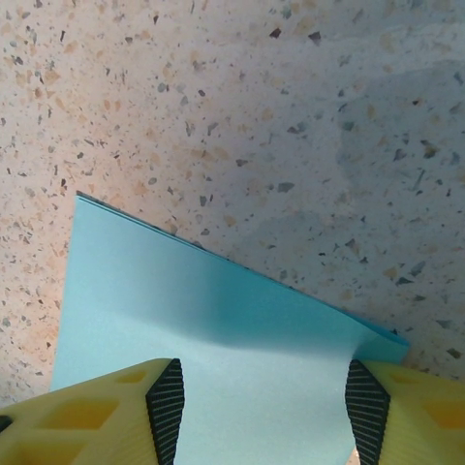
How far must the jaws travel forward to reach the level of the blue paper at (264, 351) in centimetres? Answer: 0.7 centimeters
